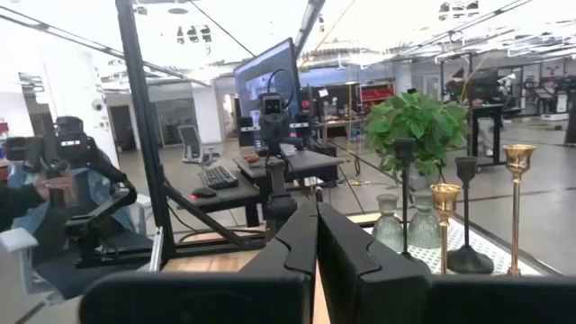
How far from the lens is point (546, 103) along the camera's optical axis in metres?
4.813

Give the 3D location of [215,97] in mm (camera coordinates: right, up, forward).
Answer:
(-1106, 1001, 4428)

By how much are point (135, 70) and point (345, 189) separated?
11.785ft

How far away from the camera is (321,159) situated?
5.030ft

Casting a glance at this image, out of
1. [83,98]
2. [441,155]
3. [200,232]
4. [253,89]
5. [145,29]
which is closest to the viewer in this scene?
[441,155]

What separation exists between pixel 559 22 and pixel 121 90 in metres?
6.861

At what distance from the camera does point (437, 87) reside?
489.7 centimetres

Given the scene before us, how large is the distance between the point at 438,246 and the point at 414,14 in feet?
16.916

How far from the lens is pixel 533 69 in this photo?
4746mm

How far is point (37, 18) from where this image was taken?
3.168 metres

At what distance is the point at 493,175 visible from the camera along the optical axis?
4.282 m

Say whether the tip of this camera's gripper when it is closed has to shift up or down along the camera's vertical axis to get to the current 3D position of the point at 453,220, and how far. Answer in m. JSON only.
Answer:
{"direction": "down", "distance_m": 0.101}

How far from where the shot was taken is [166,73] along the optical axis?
444.1 cm

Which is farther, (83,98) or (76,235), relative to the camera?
(83,98)

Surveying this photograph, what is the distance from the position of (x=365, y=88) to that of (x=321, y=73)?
0.780 meters

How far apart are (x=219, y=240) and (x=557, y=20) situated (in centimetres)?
626.4

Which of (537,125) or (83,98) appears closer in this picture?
(83,98)

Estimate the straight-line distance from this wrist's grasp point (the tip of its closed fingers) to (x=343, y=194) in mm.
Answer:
3909

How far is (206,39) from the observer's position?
4394mm

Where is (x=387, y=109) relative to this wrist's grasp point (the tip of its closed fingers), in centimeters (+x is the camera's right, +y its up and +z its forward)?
(19.4, 13.2, 49.9)

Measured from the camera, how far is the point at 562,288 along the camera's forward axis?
0.035 meters

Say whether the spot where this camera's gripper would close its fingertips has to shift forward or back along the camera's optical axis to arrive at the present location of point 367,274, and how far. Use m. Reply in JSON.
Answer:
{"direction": "back", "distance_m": 0.052}

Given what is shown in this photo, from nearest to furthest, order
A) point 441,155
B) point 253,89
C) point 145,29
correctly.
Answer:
point 441,155, point 253,89, point 145,29

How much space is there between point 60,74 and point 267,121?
4071 mm

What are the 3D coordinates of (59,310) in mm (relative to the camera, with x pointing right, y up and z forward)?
(-1483, -945, 1887)

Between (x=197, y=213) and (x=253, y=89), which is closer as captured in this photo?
(x=197, y=213)

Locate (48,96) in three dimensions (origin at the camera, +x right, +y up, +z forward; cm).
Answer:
(-289.4, 80.9, 349.9)
